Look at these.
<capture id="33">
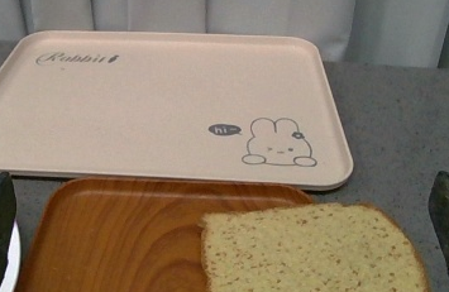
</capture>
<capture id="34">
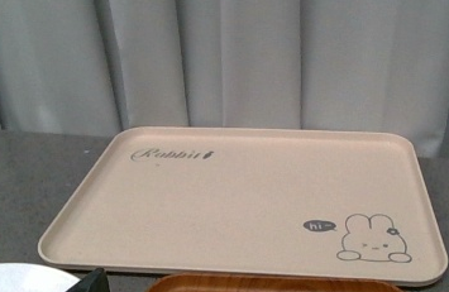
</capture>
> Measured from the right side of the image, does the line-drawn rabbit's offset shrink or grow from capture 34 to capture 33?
grow
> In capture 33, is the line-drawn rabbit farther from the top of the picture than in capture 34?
no
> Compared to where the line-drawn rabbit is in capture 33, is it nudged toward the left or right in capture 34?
right
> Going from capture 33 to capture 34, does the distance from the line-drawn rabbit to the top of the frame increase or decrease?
increase
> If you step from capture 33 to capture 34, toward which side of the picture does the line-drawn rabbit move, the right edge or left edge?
right edge
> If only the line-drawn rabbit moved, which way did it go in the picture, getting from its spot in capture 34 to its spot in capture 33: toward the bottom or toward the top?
toward the top
